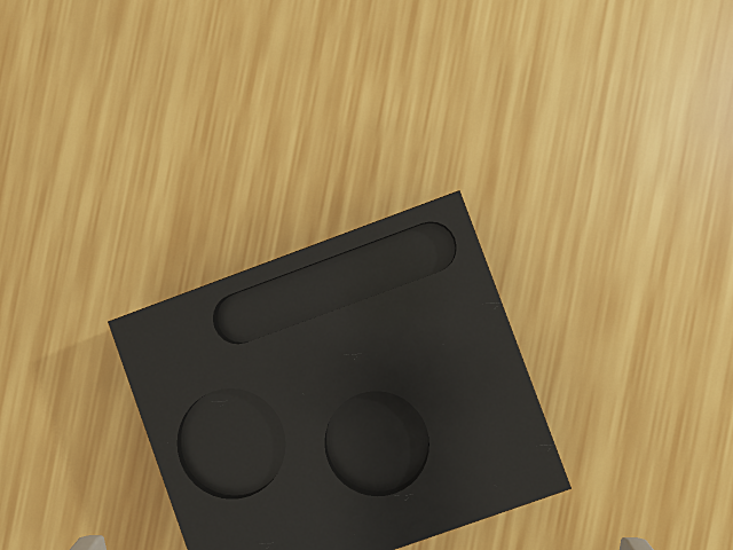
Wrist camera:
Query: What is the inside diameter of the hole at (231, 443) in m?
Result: 0.048
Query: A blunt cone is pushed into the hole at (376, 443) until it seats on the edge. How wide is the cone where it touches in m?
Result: 0.045
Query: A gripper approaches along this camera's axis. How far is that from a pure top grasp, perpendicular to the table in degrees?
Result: 3
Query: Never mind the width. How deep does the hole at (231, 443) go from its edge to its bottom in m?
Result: 0.004
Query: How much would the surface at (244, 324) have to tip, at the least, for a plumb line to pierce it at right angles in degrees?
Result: 0
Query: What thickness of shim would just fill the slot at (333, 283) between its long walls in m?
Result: 0.022
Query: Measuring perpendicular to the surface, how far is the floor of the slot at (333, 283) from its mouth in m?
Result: 0.006
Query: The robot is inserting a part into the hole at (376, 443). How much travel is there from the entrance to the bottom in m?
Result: 0.006
